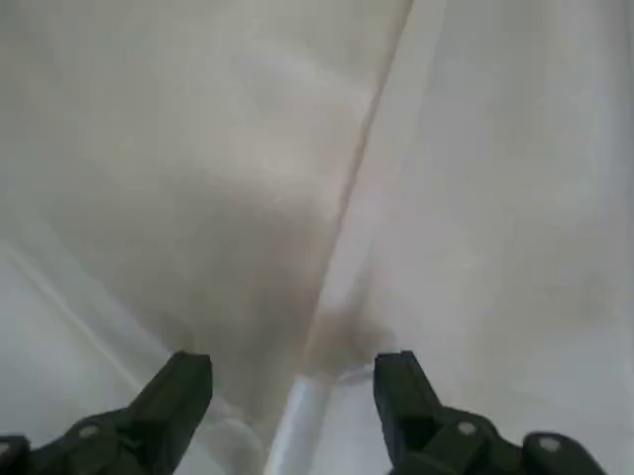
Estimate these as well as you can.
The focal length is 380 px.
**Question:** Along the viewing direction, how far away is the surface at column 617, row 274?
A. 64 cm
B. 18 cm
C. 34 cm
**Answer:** B

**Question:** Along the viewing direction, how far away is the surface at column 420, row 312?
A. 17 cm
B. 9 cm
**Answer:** A

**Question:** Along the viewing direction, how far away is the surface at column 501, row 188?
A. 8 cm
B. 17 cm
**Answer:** B

